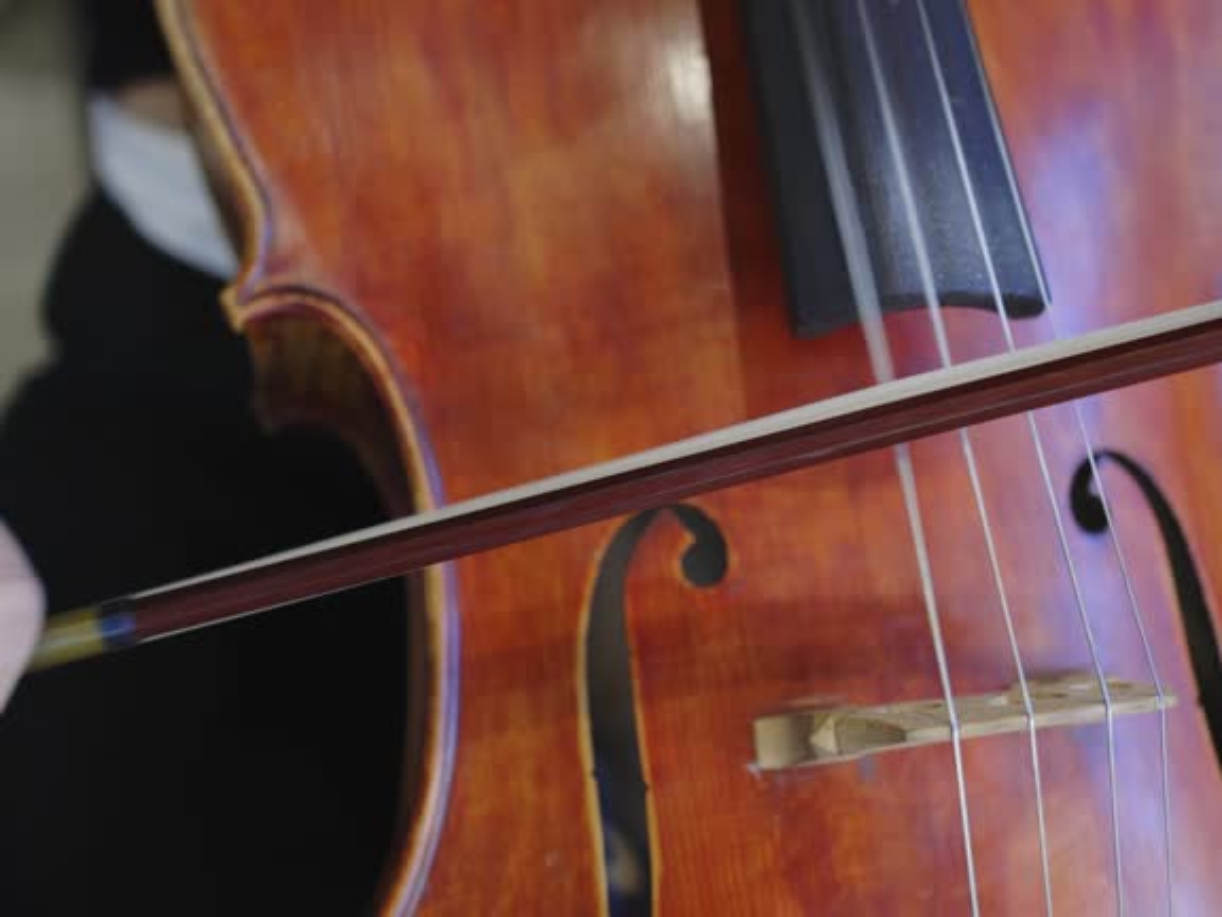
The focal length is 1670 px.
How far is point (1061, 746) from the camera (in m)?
0.358
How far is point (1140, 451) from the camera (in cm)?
40.0
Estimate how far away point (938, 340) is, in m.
0.381
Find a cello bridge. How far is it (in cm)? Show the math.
Position in the image: (936, 720)
Endpoints: (754, 746), (1174, 695)
Apparent size = sqrt((1174 - 754)^2 + (746 - 695)^2) = 423 px
True size: about 8.8 cm
Depth = focal length * true size / apparent size = 1670 * 8.8 / 423 = 34.7 cm
